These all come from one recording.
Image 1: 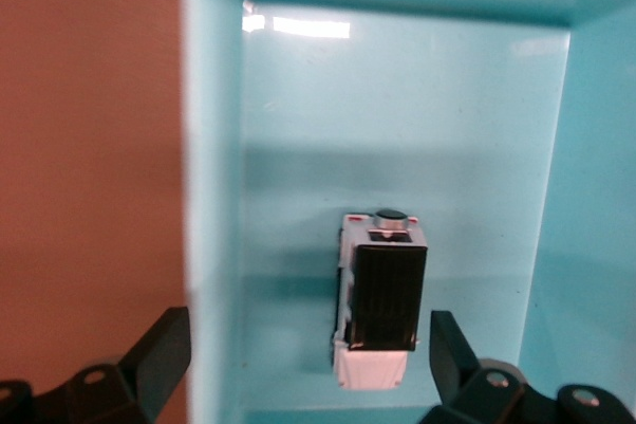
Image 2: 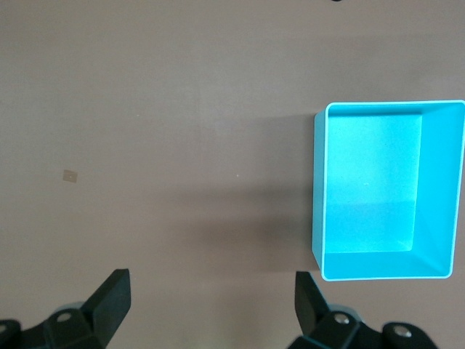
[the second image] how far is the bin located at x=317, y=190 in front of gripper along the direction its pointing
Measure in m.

The forward distance from the fingertips along the approach axis to the bin located at x=317, y=190 is 0.386 metres.

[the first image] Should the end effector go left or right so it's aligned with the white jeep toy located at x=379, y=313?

To bring the tool in line with the white jeep toy located at x=379, y=313, nudge it right.

